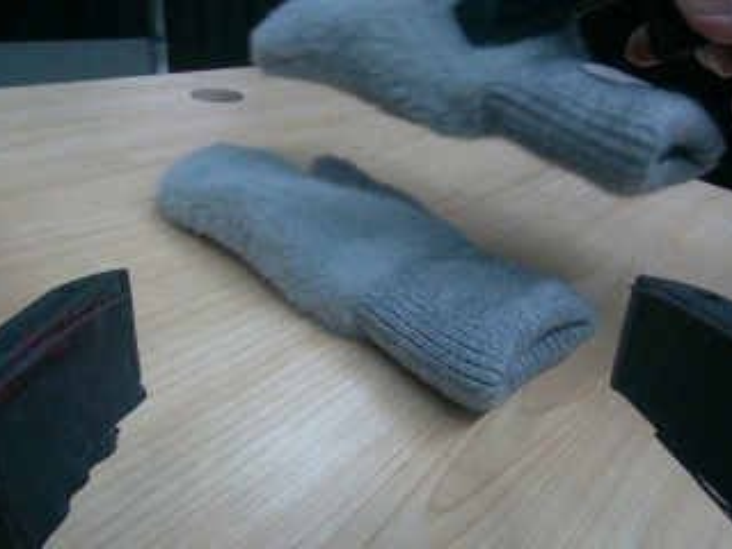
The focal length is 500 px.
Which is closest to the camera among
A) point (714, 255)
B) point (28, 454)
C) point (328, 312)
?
point (28, 454)

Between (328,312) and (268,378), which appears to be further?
(328,312)

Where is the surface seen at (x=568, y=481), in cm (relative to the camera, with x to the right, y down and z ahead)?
(6.6, 6.8, 16.6)

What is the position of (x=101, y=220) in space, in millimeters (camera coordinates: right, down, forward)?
(-141, -29, 254)

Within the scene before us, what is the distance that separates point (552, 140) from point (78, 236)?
8.68 inches

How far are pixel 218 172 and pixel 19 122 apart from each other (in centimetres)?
21.1

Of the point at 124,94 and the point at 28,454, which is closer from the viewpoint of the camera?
the point at 28,454

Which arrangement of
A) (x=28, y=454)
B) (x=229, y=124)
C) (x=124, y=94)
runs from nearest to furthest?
(x=28, y=454)
(x=229, y=124)
(x=124, y=94)

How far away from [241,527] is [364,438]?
0.049 m

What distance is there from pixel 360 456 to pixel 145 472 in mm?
66

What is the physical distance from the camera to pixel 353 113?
18.86 inches

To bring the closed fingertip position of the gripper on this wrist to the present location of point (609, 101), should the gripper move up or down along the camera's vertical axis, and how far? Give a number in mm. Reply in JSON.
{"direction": "up", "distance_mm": 68}

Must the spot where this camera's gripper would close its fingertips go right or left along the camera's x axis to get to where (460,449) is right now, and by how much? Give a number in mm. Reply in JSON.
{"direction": "right", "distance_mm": 31}

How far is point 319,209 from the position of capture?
235 mm

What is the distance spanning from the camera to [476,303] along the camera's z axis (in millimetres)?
187

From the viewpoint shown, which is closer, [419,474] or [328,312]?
[419,474]

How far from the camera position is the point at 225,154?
10.83 inches

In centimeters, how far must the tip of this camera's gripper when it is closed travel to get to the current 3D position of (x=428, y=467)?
7.5

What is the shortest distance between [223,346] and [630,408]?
0.160 meters

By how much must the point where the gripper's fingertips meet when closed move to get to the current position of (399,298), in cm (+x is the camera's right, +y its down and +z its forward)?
(1.1, 0.2, 8.0)

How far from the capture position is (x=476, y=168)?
0.400m

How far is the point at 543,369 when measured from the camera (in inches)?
8.17

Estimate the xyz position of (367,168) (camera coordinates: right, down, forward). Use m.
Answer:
(0.000, -0.078, 0.367)

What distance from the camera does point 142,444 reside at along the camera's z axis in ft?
0.491

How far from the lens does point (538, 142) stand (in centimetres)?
19.4

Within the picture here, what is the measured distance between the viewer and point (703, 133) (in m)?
0.189

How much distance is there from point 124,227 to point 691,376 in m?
0.250
